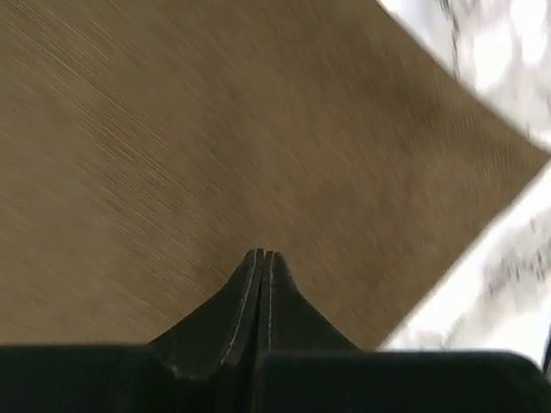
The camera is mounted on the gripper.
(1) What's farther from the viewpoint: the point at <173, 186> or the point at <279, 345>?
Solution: point at <173, 186>
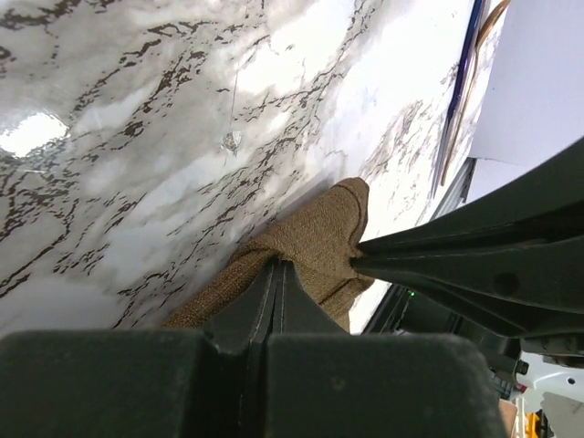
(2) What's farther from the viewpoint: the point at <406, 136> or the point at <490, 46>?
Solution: point at <490, 46>
